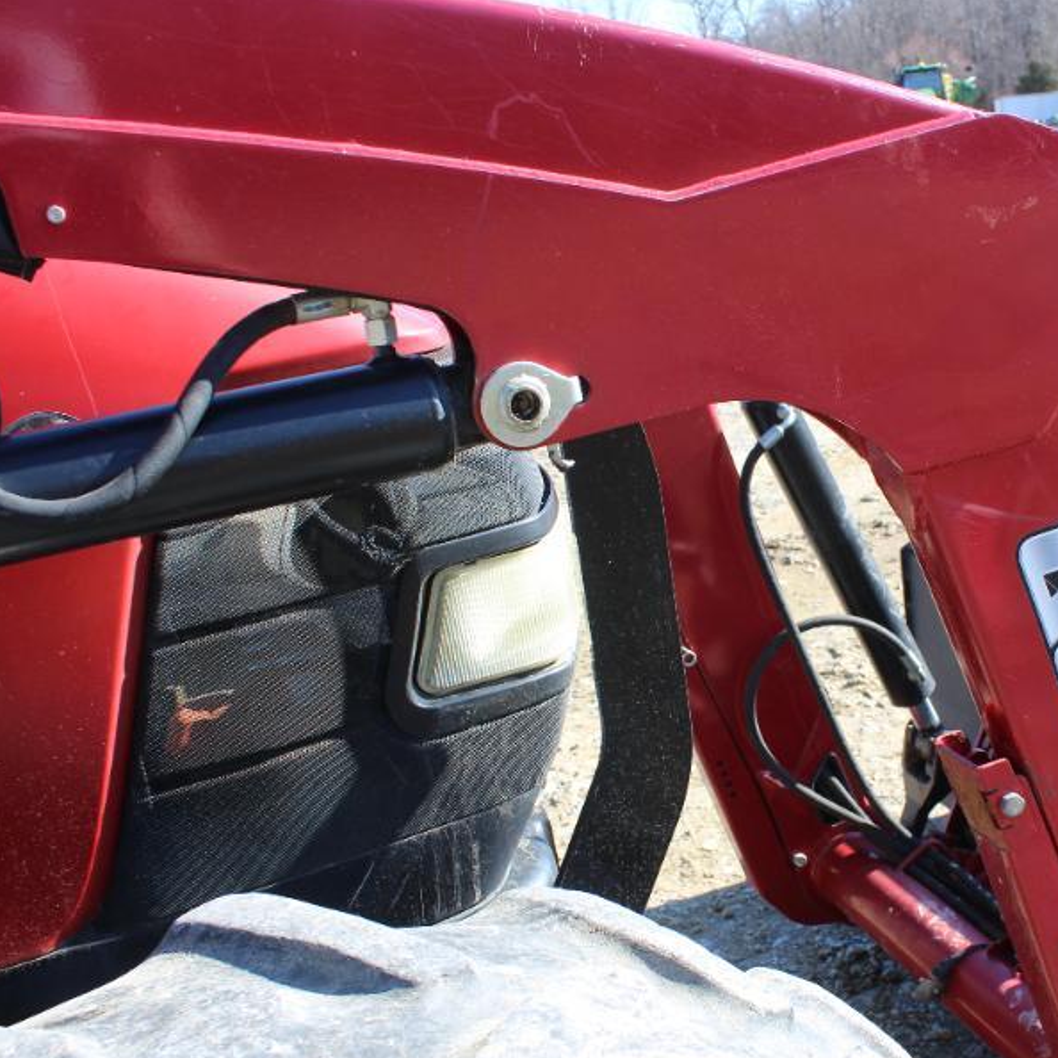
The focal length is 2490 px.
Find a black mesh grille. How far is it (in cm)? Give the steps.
Location: (312, 700)
Opposite edges: (123, 927), (485, 447)
Size in pixels = sqrt((485 - 123)^2 + (927 - 447)^2) = 601 px
Actual size ≈ 67.4 cm
Depth = focal length * actual size / size in pixels = 2490 * 67.4 / 601 = 279.2 cm
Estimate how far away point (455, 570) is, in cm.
287.1
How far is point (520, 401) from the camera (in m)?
2.464
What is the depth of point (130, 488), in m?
2.327
